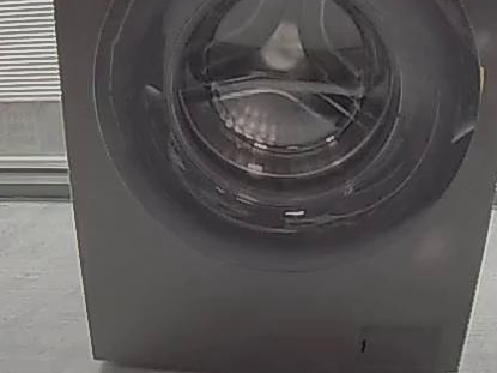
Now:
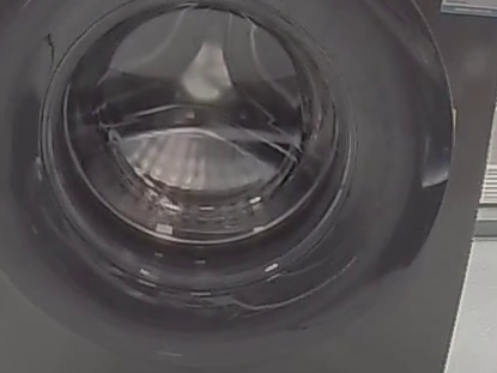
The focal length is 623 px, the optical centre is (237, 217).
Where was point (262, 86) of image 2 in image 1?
[327, 55]
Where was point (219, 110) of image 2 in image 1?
[294, 75]
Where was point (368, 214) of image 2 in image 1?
[414, 150]
